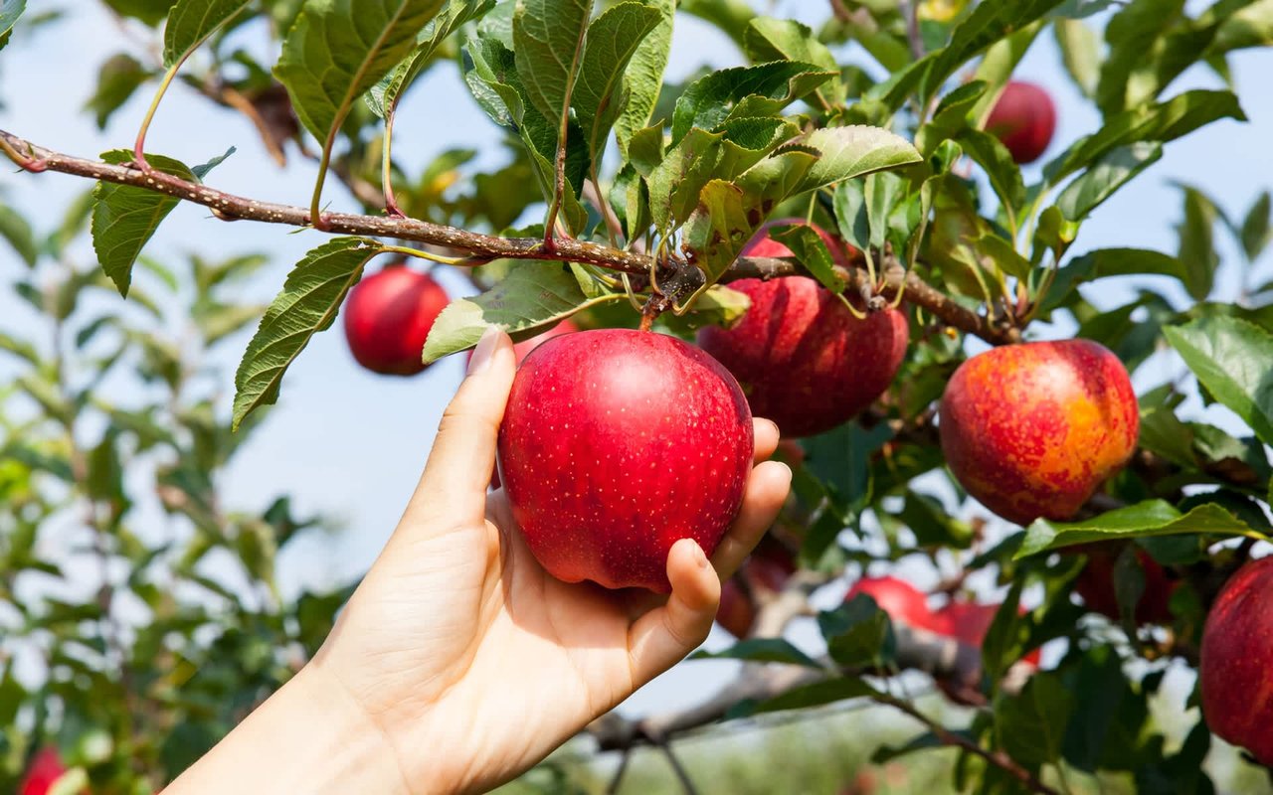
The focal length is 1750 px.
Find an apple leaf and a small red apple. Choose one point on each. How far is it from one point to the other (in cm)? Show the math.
Apple leaf: pixel (1131, 526), depth ≈ 57.4 cm
Small red apple: pixel (622, 453), depth ≈ 52.8 cm
Gap in the image plane ≈ 16.9 cm
Depth gap = 57.4 − 52.8 = 4.6 cm
Distance = √(gap in the image plane² + depth gap²) = √(16.9² + 4.6²) = 17.5 cm
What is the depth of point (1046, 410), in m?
0.630
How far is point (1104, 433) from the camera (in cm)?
63.4
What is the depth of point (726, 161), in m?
0.522
